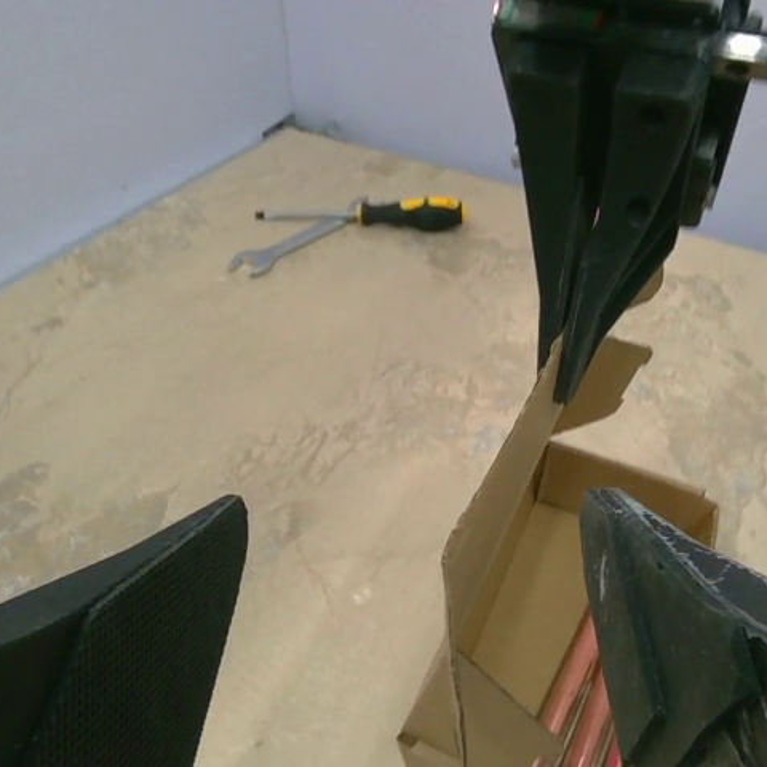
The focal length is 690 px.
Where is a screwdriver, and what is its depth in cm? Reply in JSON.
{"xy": [432, 214], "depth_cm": 64.0}
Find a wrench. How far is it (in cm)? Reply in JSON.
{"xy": [258, 259], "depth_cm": 60.5}
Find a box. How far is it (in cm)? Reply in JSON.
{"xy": [521, 635], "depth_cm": 36.0}
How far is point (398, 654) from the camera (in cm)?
35.0
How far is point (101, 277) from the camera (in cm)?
58.1
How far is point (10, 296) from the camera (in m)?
0.555
